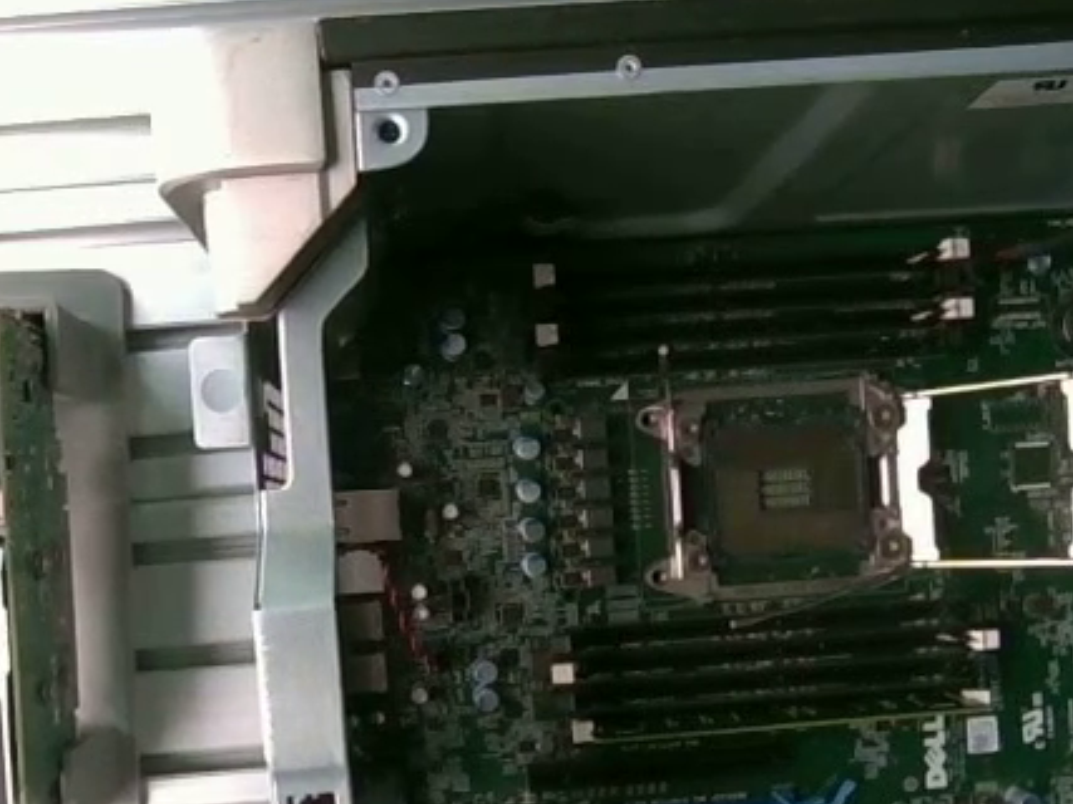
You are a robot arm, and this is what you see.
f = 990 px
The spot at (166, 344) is 0.0 centimetres above the work surface.
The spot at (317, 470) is 14.9 centimetres above the work surface.
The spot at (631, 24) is 16.2 centimetres above the work surface.
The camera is 36.7 centimetres above the work surface.
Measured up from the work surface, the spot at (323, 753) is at 16.5 centimetres.
